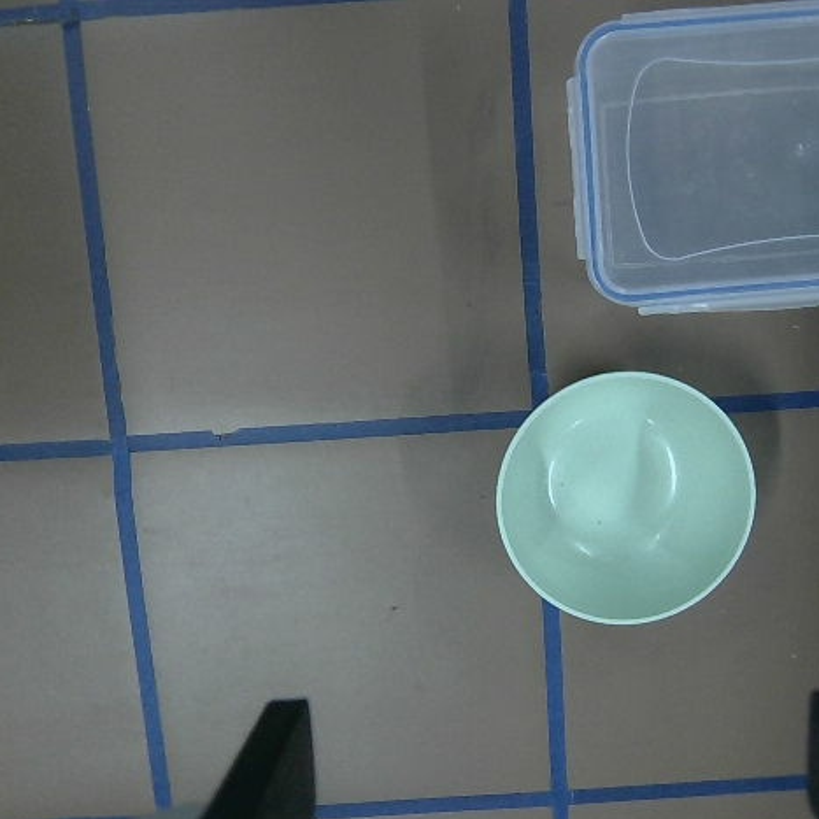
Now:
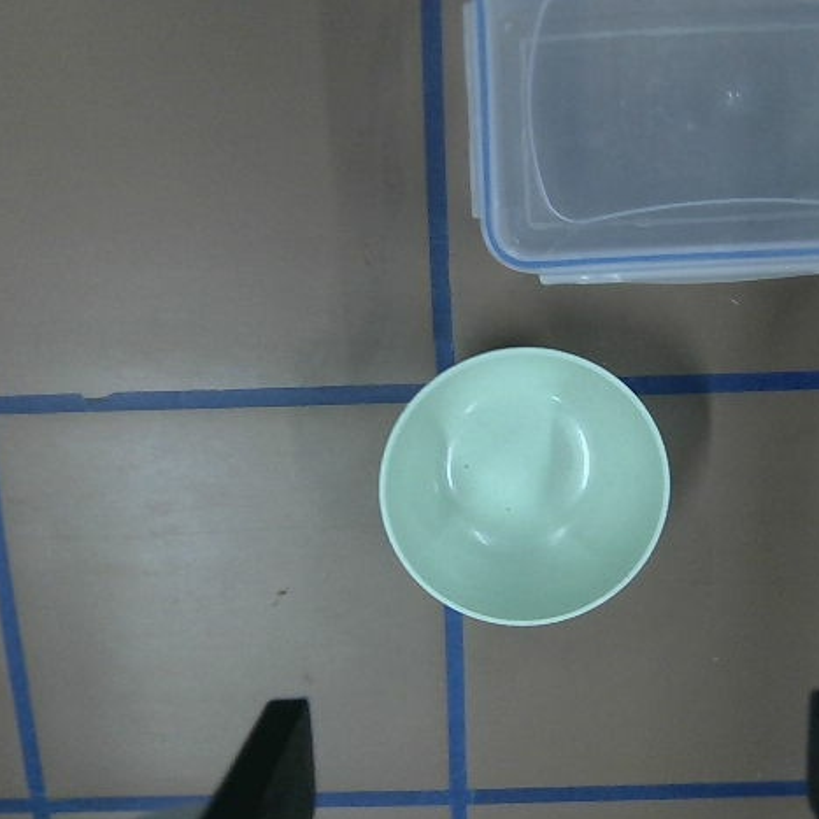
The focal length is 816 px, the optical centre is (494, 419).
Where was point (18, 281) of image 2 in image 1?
[157, 332]
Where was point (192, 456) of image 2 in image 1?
[312, 484]
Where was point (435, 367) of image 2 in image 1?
[530, 395]
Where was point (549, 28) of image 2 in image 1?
[644, 98]
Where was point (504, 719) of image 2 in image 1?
[600, 721]
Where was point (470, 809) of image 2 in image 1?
[571, 808]
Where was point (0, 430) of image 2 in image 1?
[138, 466]
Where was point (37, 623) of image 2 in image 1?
[167, 645]
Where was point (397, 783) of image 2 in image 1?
[501, 786]
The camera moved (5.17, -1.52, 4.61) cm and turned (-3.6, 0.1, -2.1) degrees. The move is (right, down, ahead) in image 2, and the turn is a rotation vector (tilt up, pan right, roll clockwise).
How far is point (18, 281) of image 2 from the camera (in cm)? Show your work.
In image 1: (157, 332)
Lens distortion: small
Without the rotation = (157, 332) rotated by (3.6, -0.1, 2.1) degrees = (157, 267)
Disparity in x = 157 - 18 = 139 px
Pixels from centre = 157 - 494 = -337 px
Depth = (focal length × move right - pixels from centre × move ahead) / disparity = (816 × 5.17 - (-337) × 4.61) / 139 = (4218.72 - (-1553.57)) / 139 = 5772.29 / 139 = 41.5 cm
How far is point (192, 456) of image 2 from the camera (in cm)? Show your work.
In image 1: (312, 484)
Lens distortion: small
Without the rotation = (312, 484) rotated by (3.6, -0.1, 2.1) degrees = (310, 426)
Disparity in x = 310 - 192 = 118 px
Pixels from centre = 310 - 494 = -184 px
Depth = (focal length × move right - pixels from centre × move ahead) / disparity = (816 × 5.17 - (-184) × 4.61) / 118 = (4218.72 - (-848.24)) / 118 = 5066.96 / 118 = 42.9 cm
